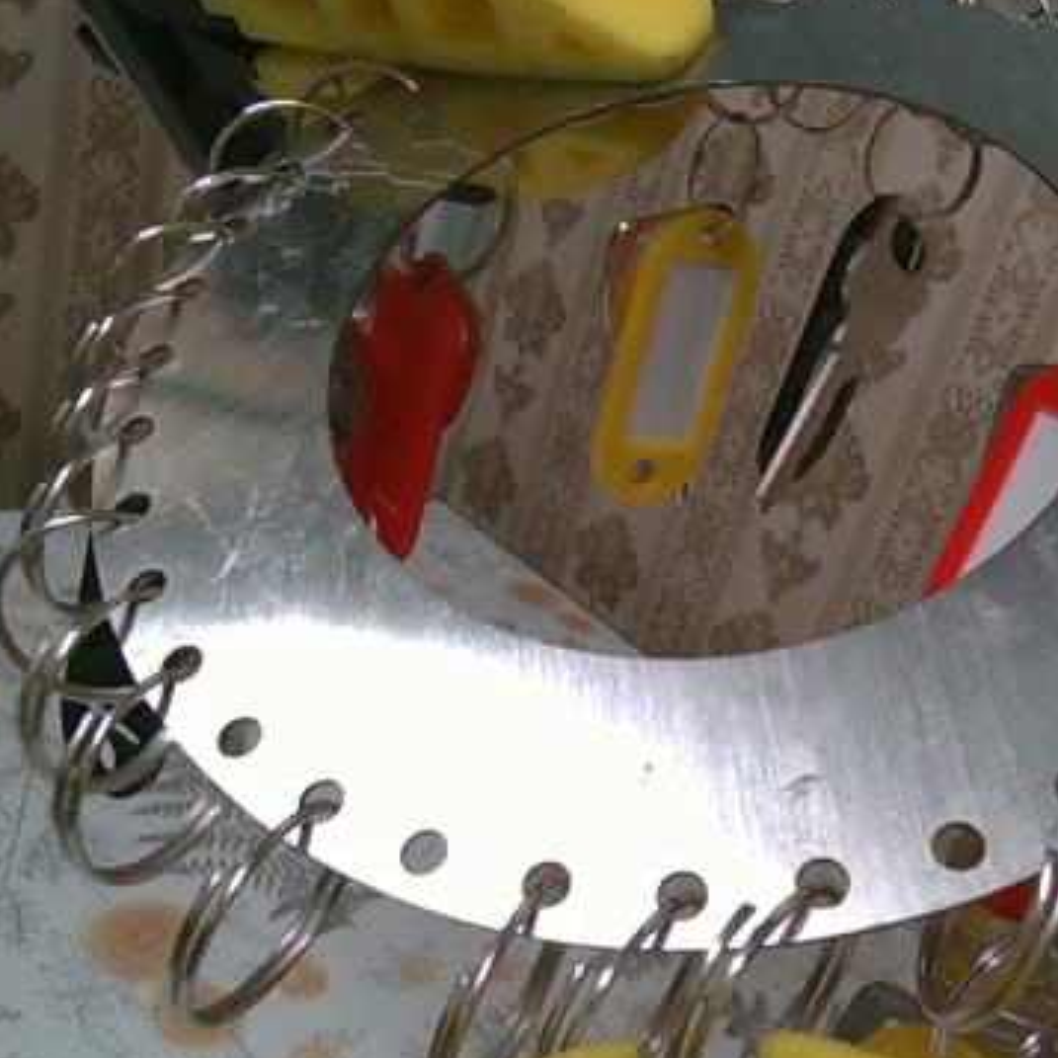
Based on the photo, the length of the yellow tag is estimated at 5.3cm.
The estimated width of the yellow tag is 1.9cm.
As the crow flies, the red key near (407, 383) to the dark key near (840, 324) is 6.4cm.
